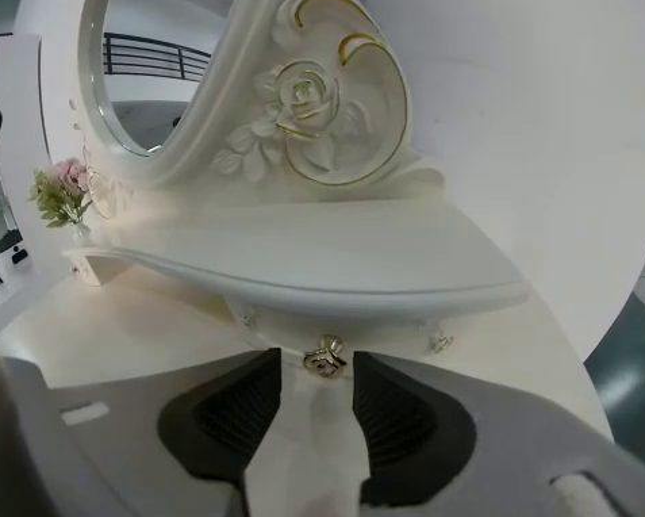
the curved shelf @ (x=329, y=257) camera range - 10.7 centimeters.
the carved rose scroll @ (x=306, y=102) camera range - 14.0 centimeters.
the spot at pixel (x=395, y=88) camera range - 12.7 centimeters.
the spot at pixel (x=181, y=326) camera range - 19.0 centimeters.
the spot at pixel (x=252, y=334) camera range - 14.8 centimeters.
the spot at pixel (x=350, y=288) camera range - 8.3 centimeters.
